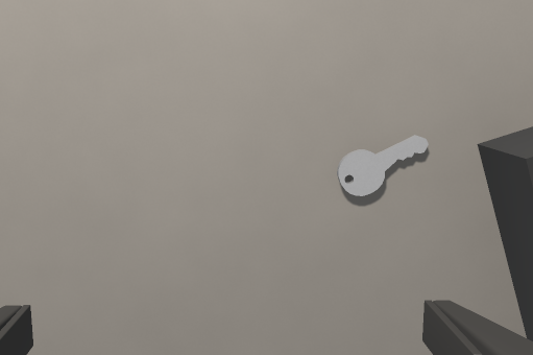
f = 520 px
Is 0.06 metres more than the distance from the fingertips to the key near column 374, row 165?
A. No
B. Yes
A.
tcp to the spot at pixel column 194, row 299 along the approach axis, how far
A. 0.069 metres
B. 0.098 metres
B.
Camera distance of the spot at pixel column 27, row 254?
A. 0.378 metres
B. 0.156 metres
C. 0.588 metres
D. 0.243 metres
D.
